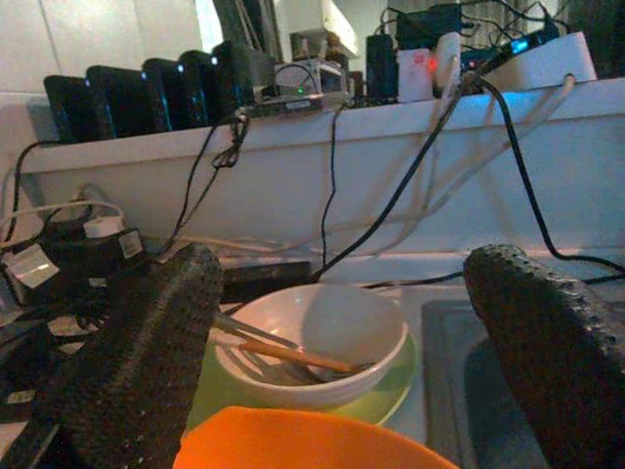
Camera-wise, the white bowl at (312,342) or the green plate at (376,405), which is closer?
green plate

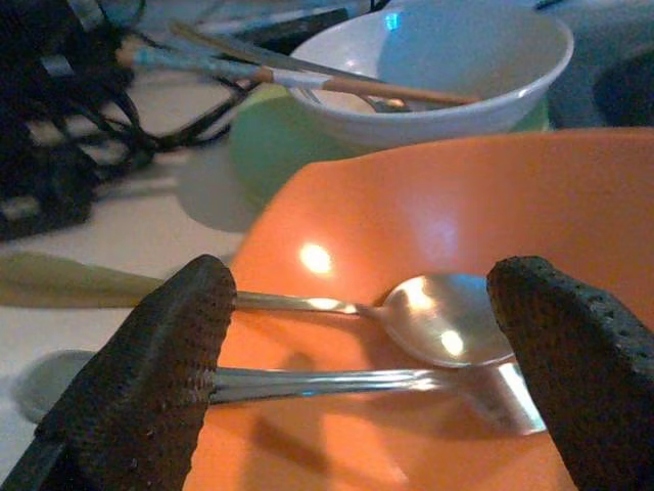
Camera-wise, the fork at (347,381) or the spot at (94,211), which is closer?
fork at (347,381)

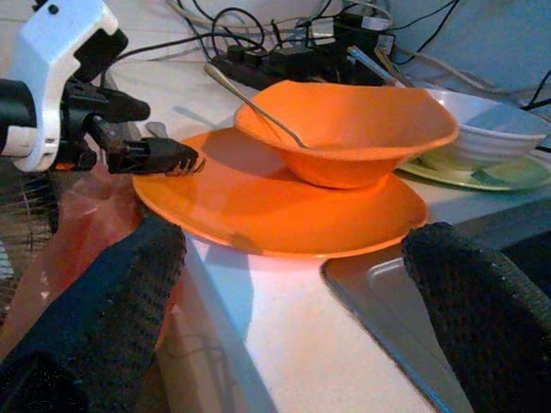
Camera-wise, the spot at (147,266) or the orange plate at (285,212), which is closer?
spot at (147,266)

